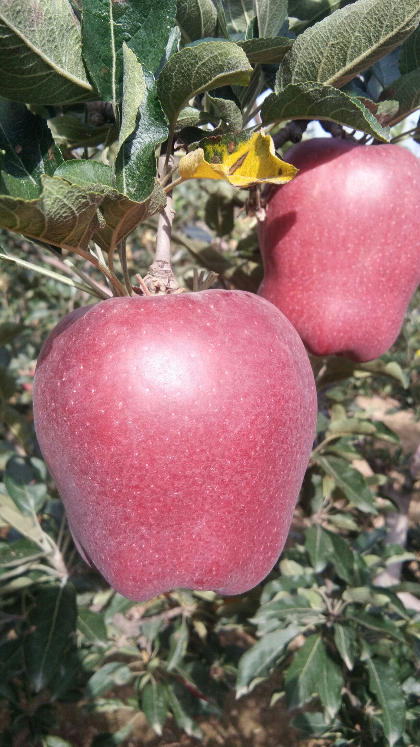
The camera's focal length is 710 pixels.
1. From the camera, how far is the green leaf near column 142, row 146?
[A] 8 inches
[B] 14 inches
A
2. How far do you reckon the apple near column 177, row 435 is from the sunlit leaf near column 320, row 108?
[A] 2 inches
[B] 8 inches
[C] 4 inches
C
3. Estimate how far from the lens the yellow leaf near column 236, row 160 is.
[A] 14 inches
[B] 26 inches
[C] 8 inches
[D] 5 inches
C
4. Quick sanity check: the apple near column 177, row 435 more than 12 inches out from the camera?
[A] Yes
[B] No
B
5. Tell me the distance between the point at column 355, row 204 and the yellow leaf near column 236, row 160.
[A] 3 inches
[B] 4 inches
A
